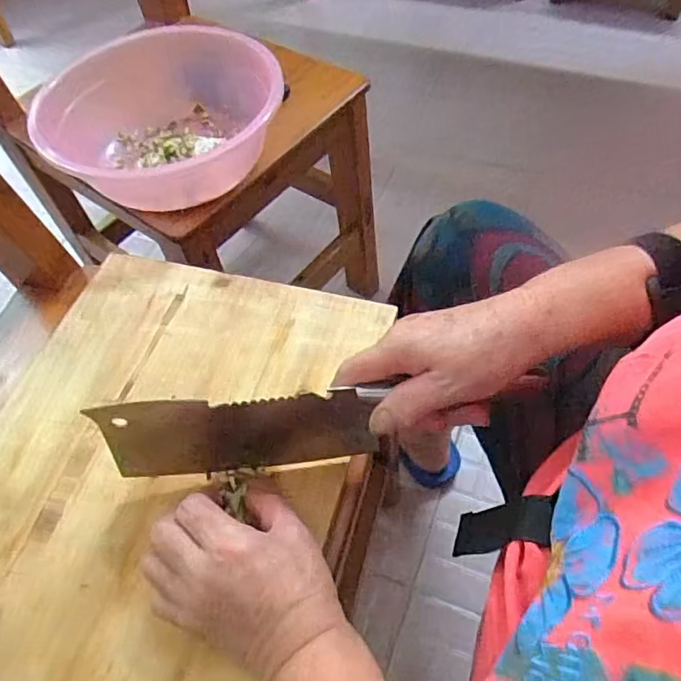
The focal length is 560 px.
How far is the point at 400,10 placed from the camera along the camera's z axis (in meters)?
1.712

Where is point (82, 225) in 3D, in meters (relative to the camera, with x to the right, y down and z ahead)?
(-0.409, -0.182, 0.895)

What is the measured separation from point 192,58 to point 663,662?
72.0 centimetres

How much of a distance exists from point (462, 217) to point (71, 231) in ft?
2.227

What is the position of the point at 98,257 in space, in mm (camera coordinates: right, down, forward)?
(-404, -139, 943)

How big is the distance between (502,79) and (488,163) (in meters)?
0.268

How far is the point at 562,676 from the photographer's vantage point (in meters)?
0.185

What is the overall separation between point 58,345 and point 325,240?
27.67 inches

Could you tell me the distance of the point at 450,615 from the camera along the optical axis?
750 mm

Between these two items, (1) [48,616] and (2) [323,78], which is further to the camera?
(2) [323,78]

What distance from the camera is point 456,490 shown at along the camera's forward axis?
2.768 feet

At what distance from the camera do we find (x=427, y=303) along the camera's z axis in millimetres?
497

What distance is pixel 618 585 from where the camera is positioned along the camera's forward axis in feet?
0.632

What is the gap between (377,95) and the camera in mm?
1402

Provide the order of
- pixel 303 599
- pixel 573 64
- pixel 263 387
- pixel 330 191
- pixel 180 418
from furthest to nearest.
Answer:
1. pixel 573 64
2. pixel 330 191
3. pixel 263 387
4. pixel 180 418
5. pixel 303 599

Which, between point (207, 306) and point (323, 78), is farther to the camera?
point (323, 78)

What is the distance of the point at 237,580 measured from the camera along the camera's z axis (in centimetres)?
32.6

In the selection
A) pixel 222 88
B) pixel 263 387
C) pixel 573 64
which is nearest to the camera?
pixel 263 387

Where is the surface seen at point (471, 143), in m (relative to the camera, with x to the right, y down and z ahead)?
(0.323, -0.488, 1.394)

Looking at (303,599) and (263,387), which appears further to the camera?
(263,387)

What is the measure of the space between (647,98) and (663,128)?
0.325ft

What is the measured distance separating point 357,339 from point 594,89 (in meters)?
1.335

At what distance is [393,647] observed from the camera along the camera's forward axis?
71.8 cm
